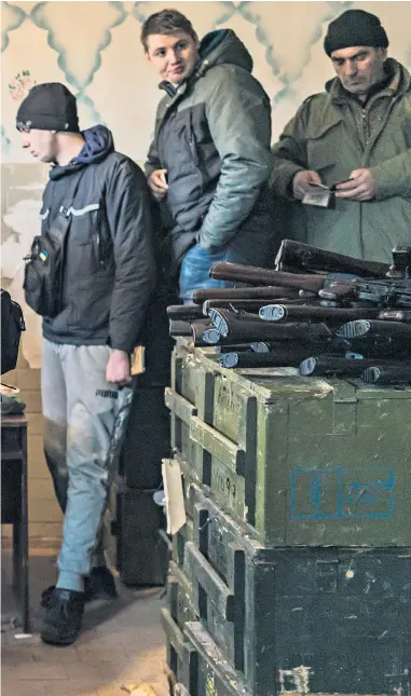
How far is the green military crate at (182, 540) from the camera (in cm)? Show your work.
Edges: (189, 519), (174, 561)
Physical size ≈ 12.9 cm
Size in the image = √((189 − 174)² + (561 − 519)²) = 45 px
Focal length ≈ 1140 px
Distance from the camera = focal length × physical size ÷ size in the image = 1140 × 12.9 ÷ 45 = 326.8 cm
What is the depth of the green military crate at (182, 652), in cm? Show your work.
Edges: (162, 608), (172, 695)
Physical size ≈ 24.8 cm
Size in the image = √((172 − 162)² + (695 − 608)²) = 88 px
Distance from the camera = focal length × physical size ÷ size in the image = 1140 × 24.8 ÷ 88 = 321.3 cm
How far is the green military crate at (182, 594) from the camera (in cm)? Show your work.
Edges: (170, 560), (182, 629)
Physical size ≈ 19.9 cm
Size in the image = √((182 − 170)² + (629 − 560)²) = 70 px
Distance from the camera = focal length × physical size ÷ size in the image = 1140 × 19.9 ÷ 70 = 324.1 cm
